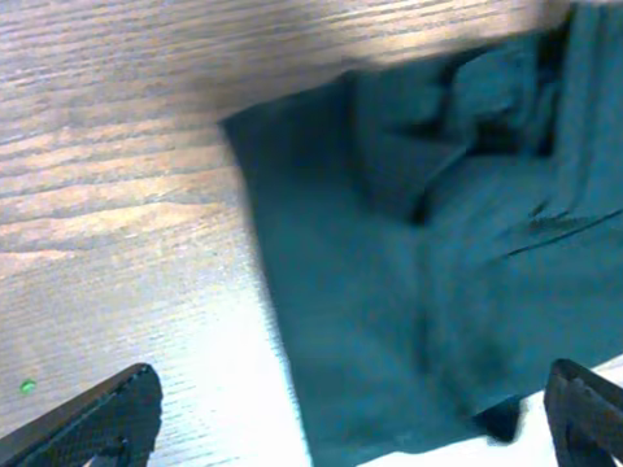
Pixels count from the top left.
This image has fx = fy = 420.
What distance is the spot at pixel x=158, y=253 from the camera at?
9.8 inches.

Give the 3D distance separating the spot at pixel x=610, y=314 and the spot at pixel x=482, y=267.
3.6 inches.

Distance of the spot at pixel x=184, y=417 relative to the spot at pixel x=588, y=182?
10.8 inches.

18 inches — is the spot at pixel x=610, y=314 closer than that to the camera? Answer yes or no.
Yes.

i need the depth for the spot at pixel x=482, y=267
9.7 inches.

